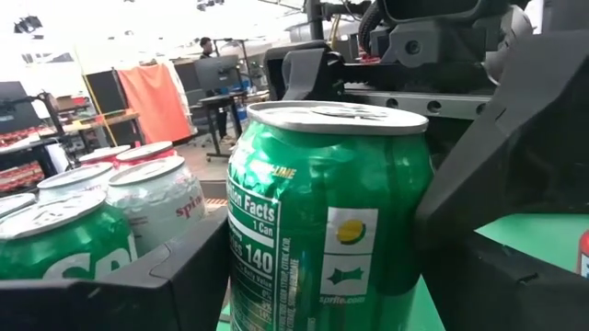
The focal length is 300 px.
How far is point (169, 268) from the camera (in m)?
0.06
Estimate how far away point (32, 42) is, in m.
3.86
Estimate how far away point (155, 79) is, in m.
4.92
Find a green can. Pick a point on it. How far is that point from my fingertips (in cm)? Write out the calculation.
Where the fingertips would meet: at (324, 220), depth ~ 11.0 cm
Green can: at (329, 165), depth ~ 7.3 cm
Forward = object depth - fingertip depth = 7.3 - 11.0 = -3.7 cm
Right of the fingertips ~ -0.2 cm
Down from the fingertips ~ -2.0 cm
Total distance = sqrt(forward**2 + right**2 + down**2) = sqrt((-3.7)**2 + (-0.2)**2 + (-2.0)**2) = 4.2 cm
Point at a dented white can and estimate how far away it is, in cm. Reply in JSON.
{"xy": [154, 189], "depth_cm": 21.5}
